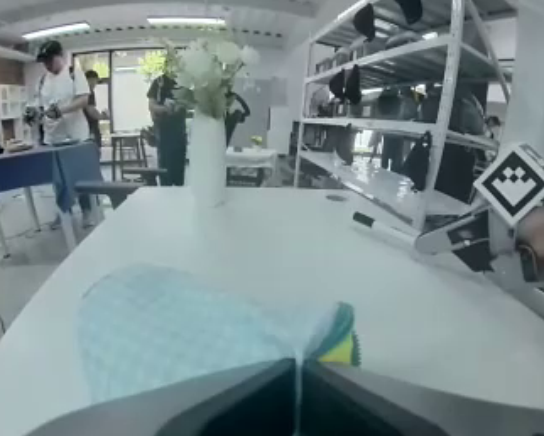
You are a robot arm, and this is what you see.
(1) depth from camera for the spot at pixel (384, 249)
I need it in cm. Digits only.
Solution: 38.7
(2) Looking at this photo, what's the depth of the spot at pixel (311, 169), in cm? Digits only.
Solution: 362.7
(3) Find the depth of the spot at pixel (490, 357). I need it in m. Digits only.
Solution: 0.174
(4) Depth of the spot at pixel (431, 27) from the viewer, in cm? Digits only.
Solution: 146.7
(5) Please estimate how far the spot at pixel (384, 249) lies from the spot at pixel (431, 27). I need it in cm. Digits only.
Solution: 208.5
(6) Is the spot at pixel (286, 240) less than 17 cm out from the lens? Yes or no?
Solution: no
